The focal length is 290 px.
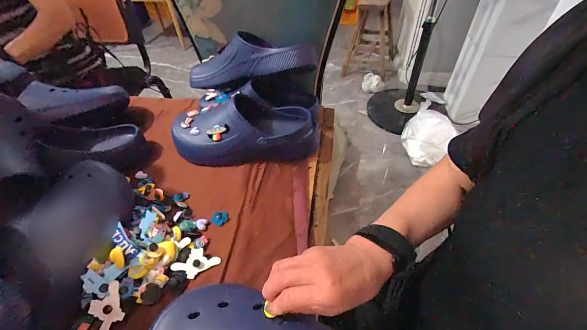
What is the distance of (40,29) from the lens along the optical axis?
86.8cm

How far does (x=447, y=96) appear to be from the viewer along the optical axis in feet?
5.34

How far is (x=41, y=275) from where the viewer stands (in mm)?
368

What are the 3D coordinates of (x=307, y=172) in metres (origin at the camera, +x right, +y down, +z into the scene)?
(0.025, 0.015, 0.539)

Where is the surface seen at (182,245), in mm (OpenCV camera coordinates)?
(-161, 117, 423)

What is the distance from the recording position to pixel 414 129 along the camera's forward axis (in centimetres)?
128.5

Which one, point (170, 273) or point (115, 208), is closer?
point (170, 273)

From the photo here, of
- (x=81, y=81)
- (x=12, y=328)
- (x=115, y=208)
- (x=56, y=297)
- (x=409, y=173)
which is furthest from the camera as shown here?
(x=409, y=173)

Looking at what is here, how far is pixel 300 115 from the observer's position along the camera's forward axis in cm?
57.9

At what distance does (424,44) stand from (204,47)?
1640 millimetres

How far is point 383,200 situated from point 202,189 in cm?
91.5

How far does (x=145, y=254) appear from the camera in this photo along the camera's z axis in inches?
15.53

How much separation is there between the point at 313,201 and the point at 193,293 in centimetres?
24.0

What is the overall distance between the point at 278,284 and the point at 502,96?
29.8 centimetres

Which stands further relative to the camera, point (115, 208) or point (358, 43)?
point (358, 43)

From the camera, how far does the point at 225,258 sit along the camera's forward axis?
0.42m

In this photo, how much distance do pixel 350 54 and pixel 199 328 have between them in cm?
187.6

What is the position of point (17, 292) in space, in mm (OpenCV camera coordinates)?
(-326, 151, 343)

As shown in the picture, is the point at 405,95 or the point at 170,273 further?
the point at 405,95

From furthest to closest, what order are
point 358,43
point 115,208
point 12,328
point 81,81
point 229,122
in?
point 358,43
point 81,81
point 229,122
point 115,208
point 12,328

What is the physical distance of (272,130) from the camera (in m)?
0.54

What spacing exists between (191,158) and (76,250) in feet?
0.76

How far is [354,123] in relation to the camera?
1.49 m
